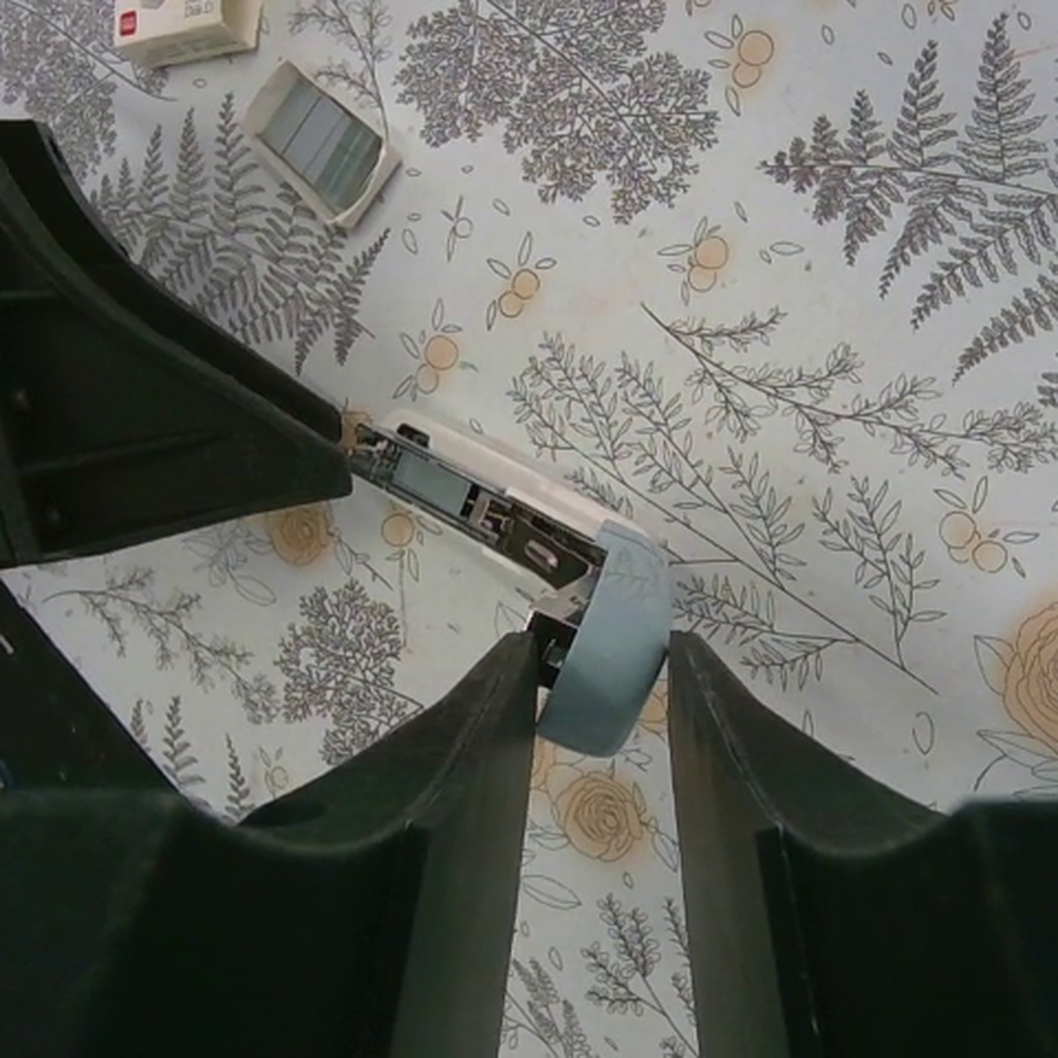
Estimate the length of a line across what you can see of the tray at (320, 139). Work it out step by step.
Actual span ≈ 3.3 cm
Opposite edges: (289, 180), (346, 107)
Span in the image = √((346 - 289)² + (180 - 107)²) = 93 px
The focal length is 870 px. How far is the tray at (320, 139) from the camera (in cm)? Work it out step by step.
Distance from the camera = focal length × actual span / span in the image = 870 × 3.3 / 93 = 30.9 cm
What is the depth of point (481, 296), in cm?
28.1
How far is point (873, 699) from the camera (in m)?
0.234
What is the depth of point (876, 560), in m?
0.234
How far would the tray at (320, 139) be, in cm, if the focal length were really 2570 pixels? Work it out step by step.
Distance from the camera = focal length × actual span / span in the image = 2570 × 3.3 / 93 = 91.2 cm
